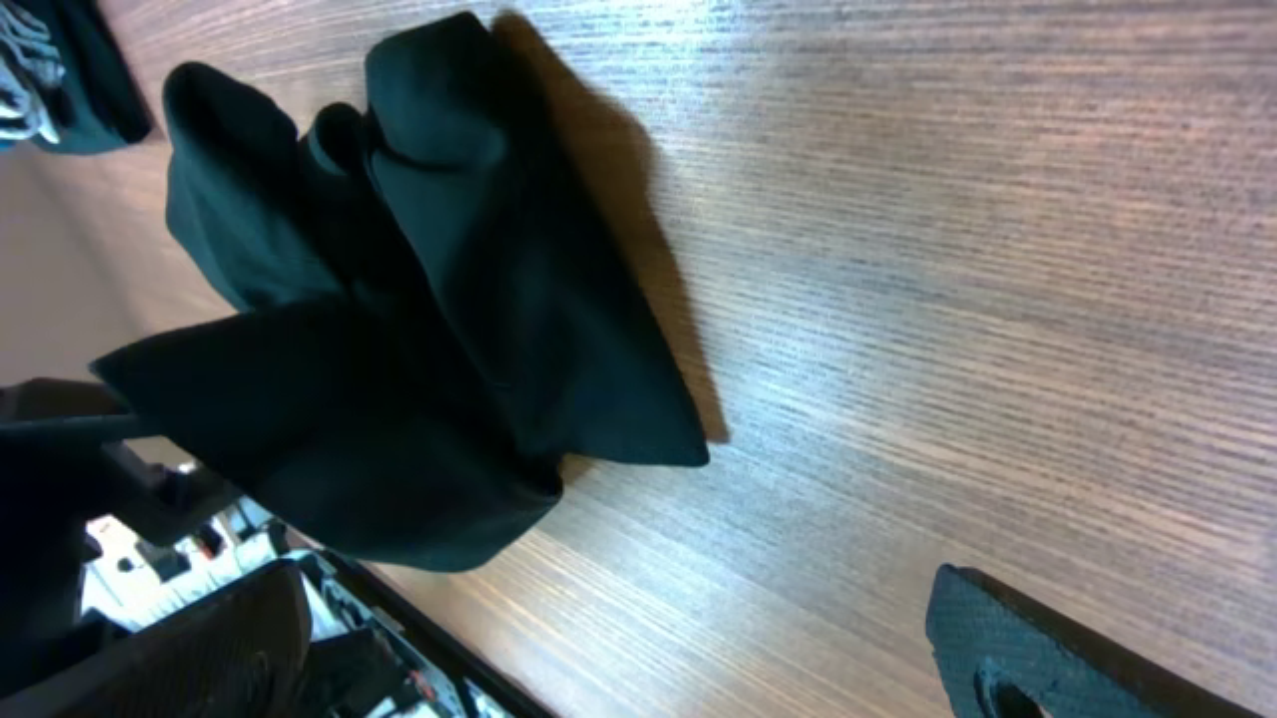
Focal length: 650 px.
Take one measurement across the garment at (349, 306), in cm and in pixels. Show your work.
True size ≈ 13.7 cm
Endpoints: (130, 405), (589, 199)
Size in the image = √((589 − 130)² + (405 − 199)²) = 503 px
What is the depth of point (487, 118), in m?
0.181
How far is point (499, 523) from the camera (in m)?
0.250
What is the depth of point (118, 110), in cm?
41.5
